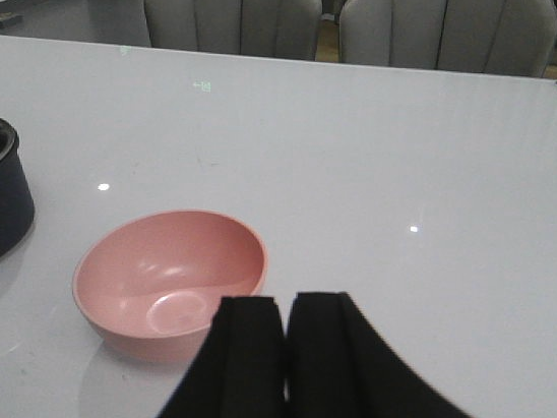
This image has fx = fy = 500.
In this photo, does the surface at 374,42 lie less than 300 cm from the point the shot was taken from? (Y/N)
Y.
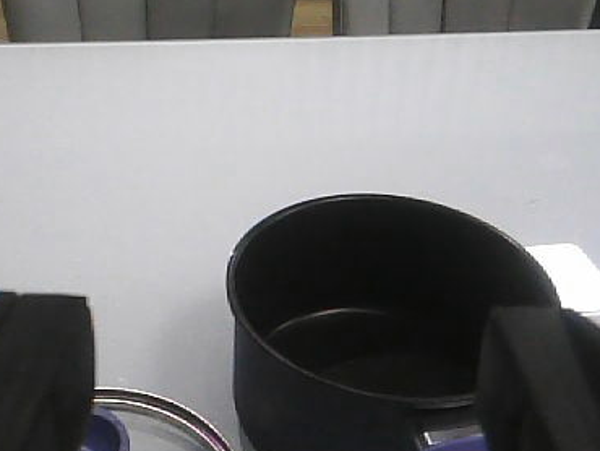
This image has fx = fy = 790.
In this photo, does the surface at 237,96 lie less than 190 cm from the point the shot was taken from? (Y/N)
Y.
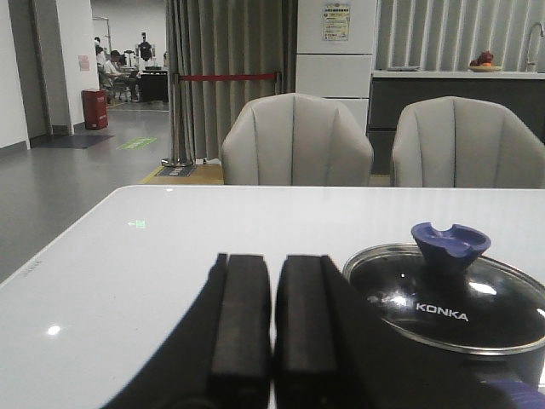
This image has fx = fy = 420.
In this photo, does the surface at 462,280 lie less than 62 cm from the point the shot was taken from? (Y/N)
Y.
